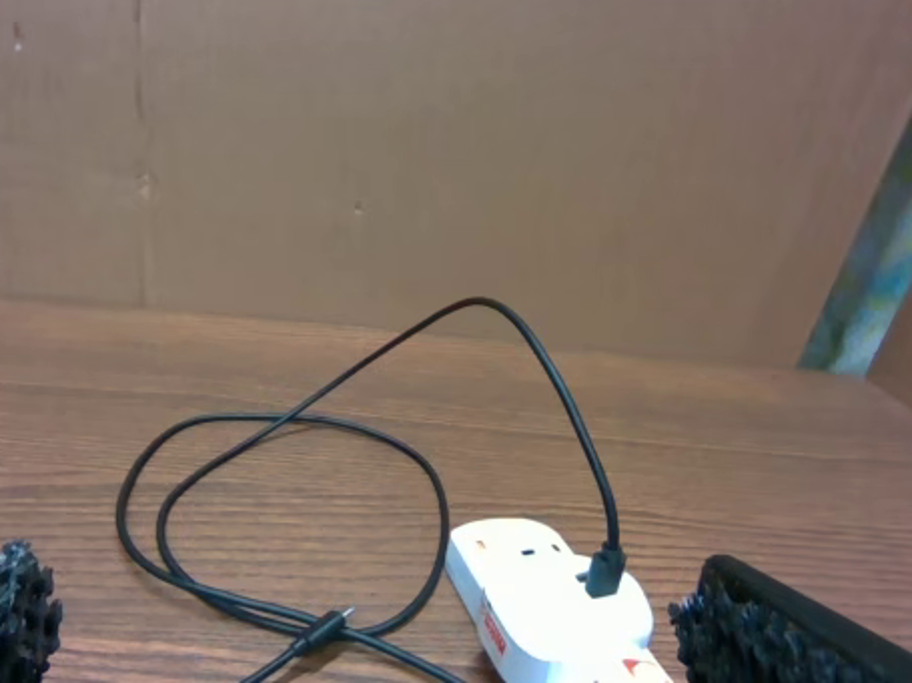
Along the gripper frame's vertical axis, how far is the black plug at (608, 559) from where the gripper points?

You'd move 4.7 inches down.

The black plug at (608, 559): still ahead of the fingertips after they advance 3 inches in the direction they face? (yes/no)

yes

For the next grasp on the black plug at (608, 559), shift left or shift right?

Looks like right.

